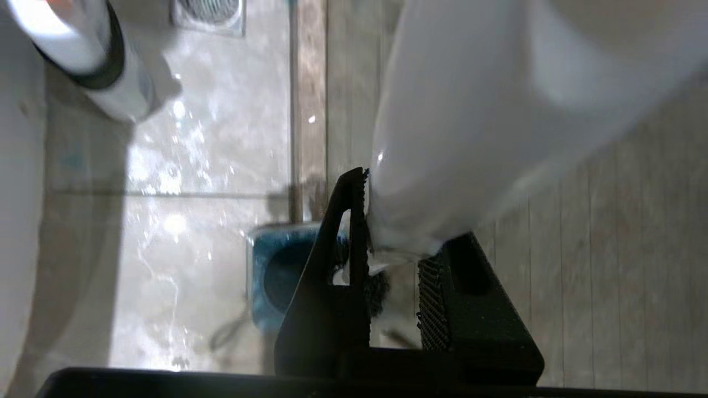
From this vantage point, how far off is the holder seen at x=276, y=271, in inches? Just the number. 13.8
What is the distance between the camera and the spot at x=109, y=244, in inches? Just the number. 17.9
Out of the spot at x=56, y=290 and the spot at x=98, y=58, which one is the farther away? spot at x=56, y=290
